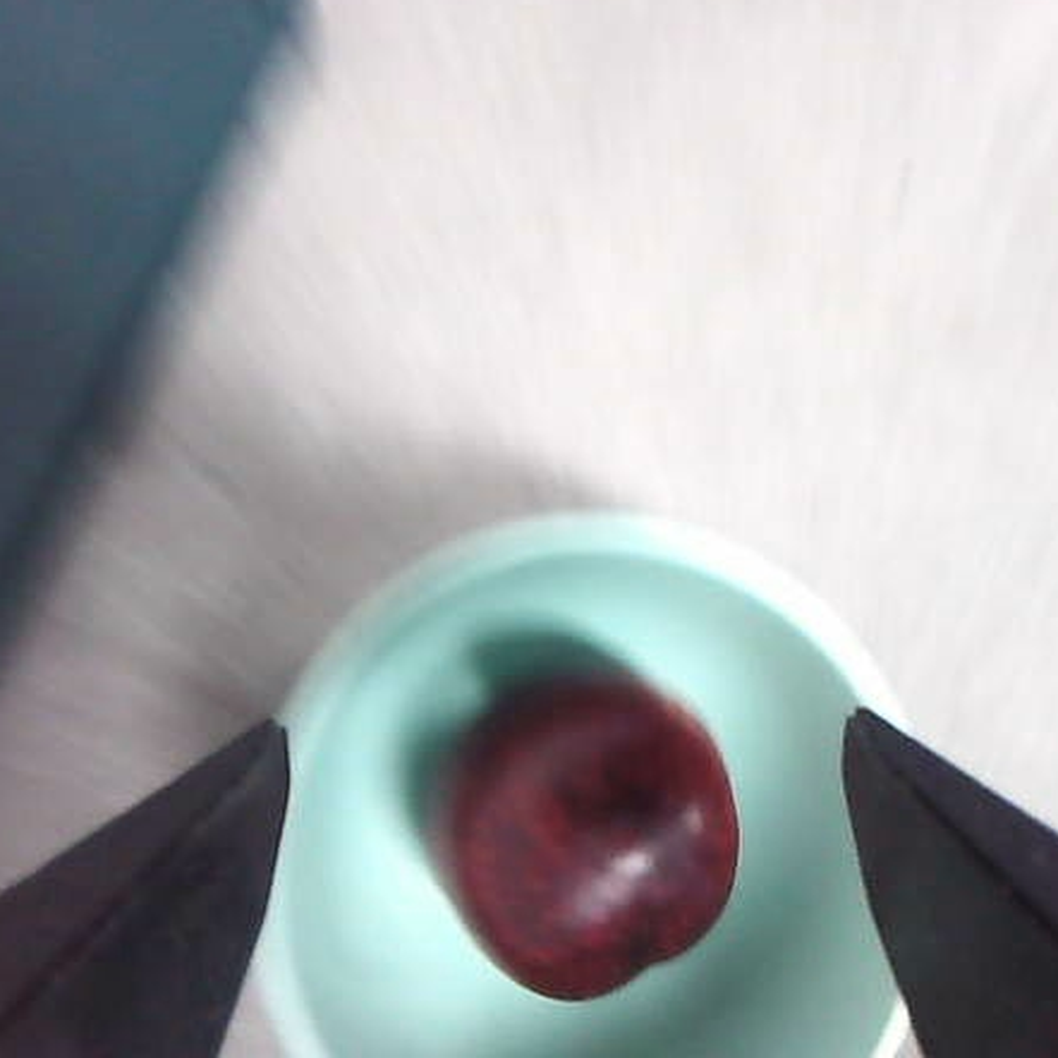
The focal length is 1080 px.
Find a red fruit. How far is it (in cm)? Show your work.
Position in the image: (587, 824)
Opposite edges: (455, 893), (719, 761)
Size in the image = sqrt((719 - 455)^2 + (893 - 761)^2) = 295 px
Actual size: about 5.5 cm
Depth = focal length * actual size / size in the image = 1080 * 5.5 / 295 = 20.1 cm
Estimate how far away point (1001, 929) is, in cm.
8.6
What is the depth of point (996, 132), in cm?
28.0
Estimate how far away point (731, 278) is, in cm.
26.9
